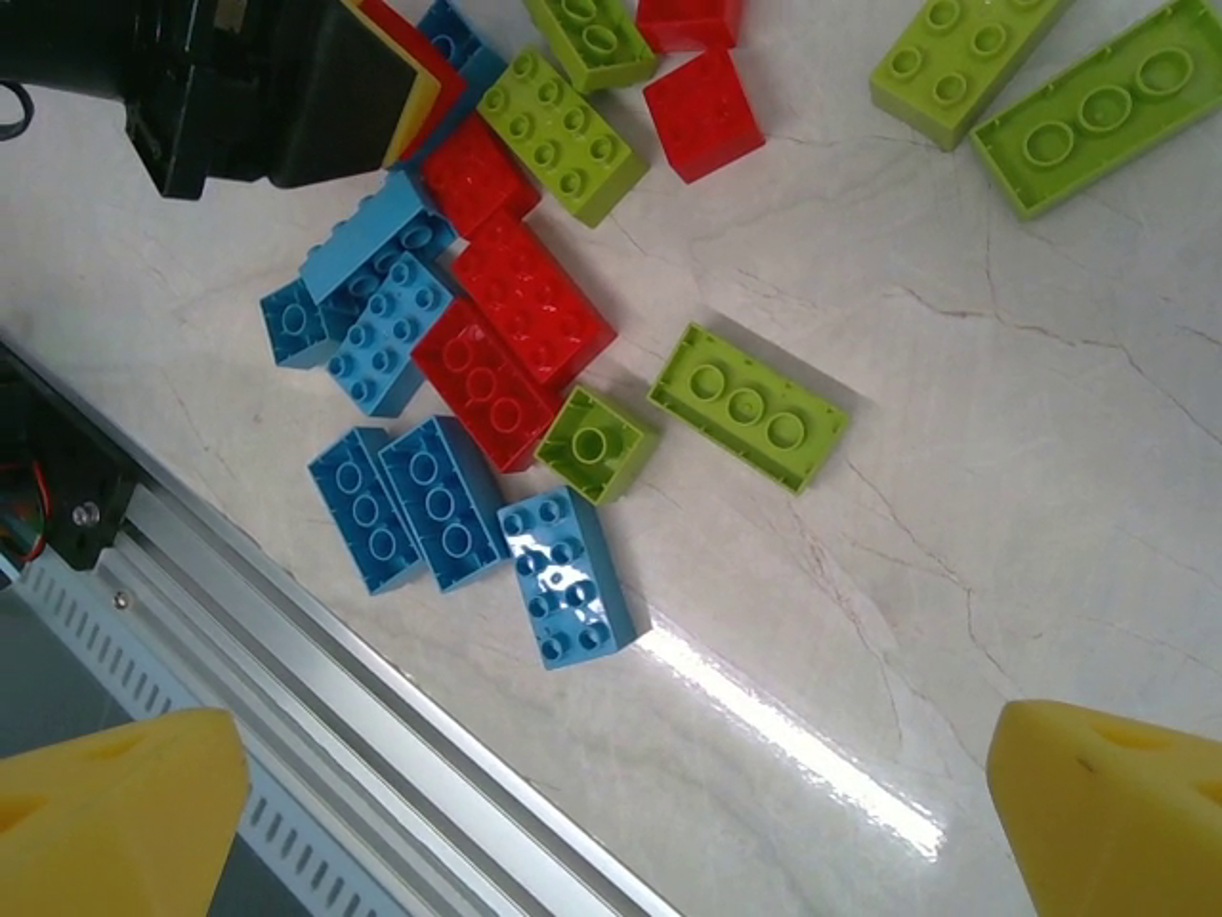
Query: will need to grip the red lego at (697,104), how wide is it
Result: 3.1 cm
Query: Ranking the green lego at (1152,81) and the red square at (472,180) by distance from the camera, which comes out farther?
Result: The red square
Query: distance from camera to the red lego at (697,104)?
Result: 25.4 cm
